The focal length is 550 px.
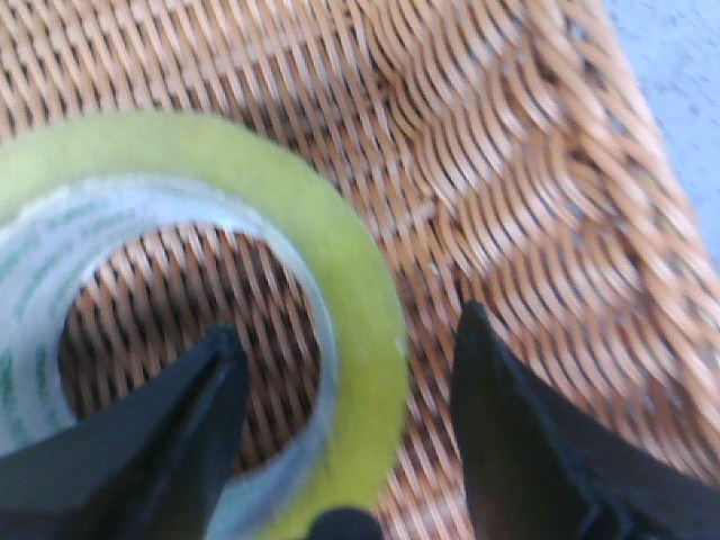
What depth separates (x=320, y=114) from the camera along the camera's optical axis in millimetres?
173

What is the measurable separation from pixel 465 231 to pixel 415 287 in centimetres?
2.3

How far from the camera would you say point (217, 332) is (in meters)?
0.108

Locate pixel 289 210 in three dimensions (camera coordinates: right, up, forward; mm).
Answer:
(-15, 7, 117)

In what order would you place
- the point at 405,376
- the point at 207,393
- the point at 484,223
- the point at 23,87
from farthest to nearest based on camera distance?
the point at 23,87, the point at 484,223, the point at 405,376, the point at 207,393

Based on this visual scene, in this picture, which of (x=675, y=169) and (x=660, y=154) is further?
(x=675, y=169)

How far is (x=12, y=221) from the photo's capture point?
11.7 centimetres

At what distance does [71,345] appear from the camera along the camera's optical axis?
0.165 m

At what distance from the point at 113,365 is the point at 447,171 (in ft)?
0.373

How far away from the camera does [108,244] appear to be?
0.521 feet

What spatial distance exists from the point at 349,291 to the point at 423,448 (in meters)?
0.073

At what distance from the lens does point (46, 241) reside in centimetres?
13.2

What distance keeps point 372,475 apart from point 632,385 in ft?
0.206

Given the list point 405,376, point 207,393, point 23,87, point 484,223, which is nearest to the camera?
point 207,393

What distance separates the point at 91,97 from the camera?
172 mm

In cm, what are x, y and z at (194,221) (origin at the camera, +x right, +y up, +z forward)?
(-5.0, 0.7, 16.5)

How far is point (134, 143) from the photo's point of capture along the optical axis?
4.65 inches

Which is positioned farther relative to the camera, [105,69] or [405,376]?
[105,69]

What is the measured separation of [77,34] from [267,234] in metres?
0.107

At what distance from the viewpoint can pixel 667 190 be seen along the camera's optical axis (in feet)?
0.382

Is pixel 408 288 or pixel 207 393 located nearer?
pixel 207 393

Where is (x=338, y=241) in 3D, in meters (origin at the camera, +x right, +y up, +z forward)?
(-0.005, 0.001, 0.117)

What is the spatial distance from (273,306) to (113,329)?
0.048 m
